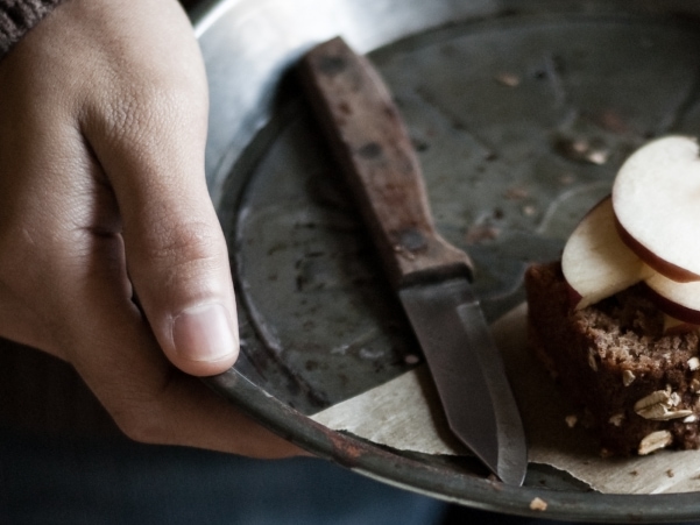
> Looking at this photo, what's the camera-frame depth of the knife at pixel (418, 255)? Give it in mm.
approximately 413 mm
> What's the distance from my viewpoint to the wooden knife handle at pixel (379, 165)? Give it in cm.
approximately 44.5 cm
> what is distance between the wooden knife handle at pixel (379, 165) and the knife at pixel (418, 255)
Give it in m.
approximately 0.043 m
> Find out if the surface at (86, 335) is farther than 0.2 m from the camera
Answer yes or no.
yes
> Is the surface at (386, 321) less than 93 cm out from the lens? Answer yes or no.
yes
